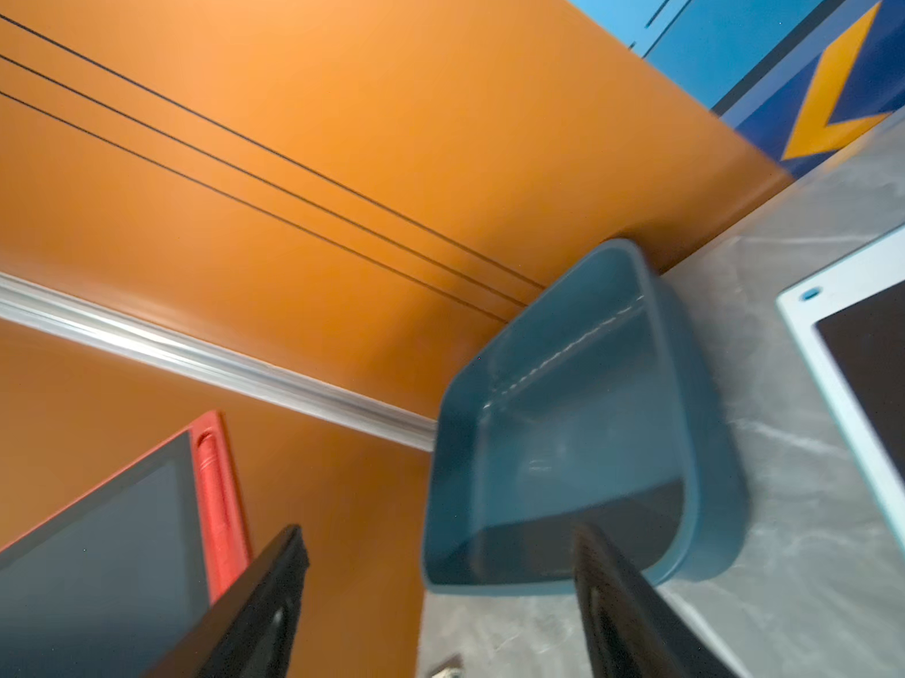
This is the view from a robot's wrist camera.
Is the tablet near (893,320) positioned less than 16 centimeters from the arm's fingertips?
No.
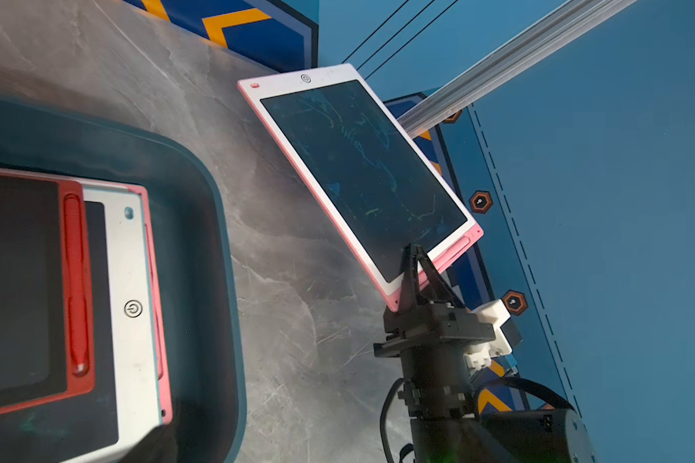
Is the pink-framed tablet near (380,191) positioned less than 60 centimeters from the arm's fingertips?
Yes.
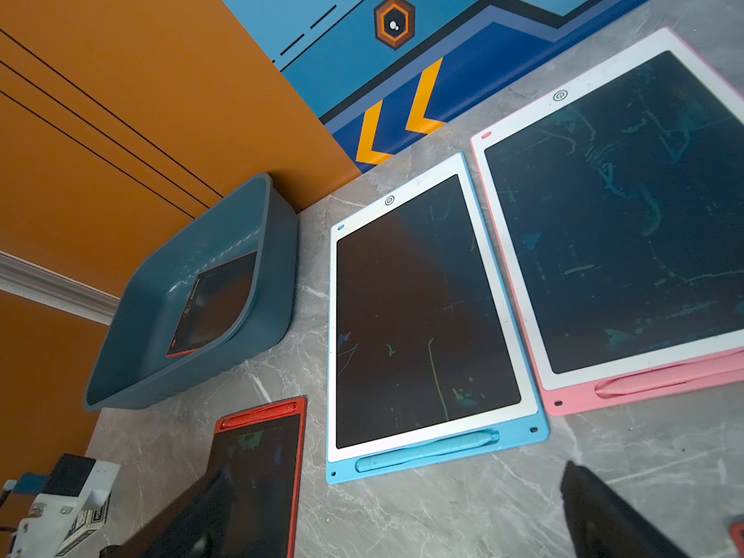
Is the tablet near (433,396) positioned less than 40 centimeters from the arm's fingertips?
Yes.
